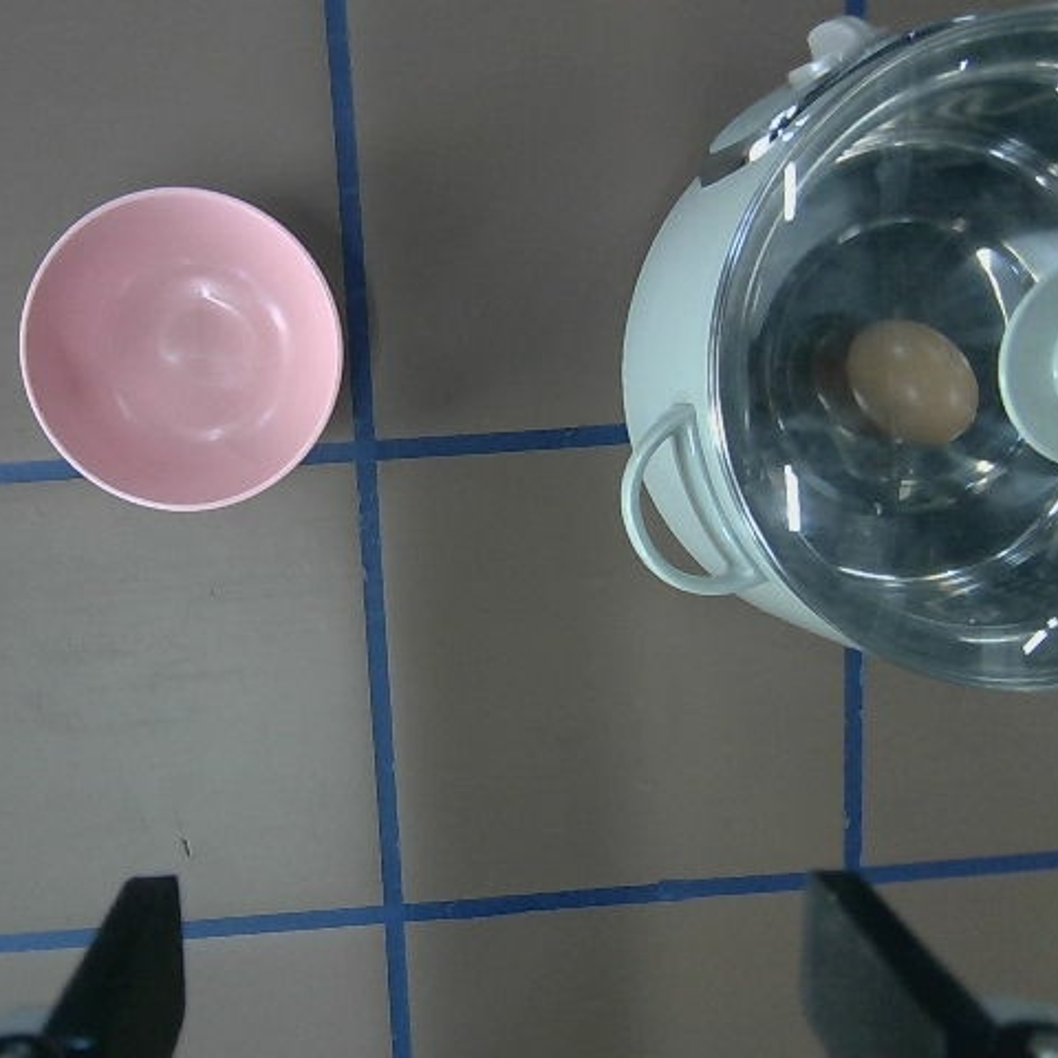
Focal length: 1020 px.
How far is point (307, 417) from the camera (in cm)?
44.5
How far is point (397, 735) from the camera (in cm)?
51.0
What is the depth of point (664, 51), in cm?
47.1
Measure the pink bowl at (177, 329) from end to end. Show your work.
True size ≈ 13.3 cm
Endpoints: (180, 188), (180, 510)
Size in the image = 510 - 188 = 322 px
